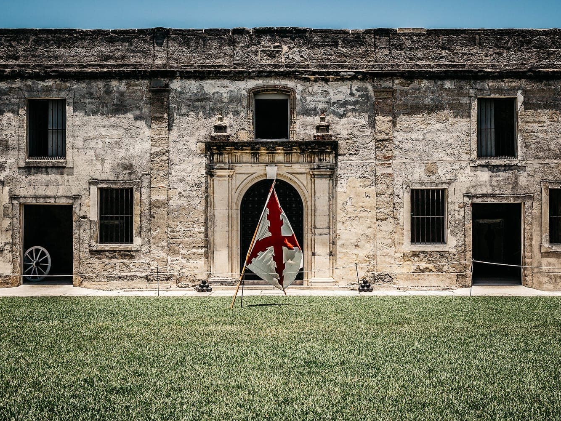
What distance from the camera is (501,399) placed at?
15.6 feet

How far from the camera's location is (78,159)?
48.9 ft

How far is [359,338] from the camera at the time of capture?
7.37 m

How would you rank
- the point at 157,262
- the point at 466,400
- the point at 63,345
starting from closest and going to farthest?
the point at 466,400 → the point at 63,345 → the point at 157,262

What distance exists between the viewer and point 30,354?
6.44 m

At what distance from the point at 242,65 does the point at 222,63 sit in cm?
59

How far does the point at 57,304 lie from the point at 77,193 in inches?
185

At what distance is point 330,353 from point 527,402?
2.38 meters

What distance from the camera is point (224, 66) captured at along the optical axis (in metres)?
14.9

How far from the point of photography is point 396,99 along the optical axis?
49.3ft

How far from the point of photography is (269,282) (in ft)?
36.4

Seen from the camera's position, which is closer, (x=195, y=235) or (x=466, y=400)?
(x=466, y=400)

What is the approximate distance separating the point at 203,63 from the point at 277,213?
616 cm

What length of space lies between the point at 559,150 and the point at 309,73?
7482 mm

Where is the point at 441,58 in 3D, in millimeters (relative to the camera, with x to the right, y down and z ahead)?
(4646, -4384, 15099)

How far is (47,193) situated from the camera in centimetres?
1486

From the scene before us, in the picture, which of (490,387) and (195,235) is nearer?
(490,387)

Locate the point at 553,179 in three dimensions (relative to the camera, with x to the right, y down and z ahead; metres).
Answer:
(7.80, -0.88, 14.97)

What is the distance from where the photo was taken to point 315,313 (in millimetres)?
9715

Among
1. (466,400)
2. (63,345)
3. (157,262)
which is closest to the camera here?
(466,400)

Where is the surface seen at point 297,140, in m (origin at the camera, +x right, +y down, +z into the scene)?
(0.49, -1.99, 14.79)

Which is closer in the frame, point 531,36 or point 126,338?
point 126,338

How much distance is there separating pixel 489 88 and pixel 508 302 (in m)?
6.59
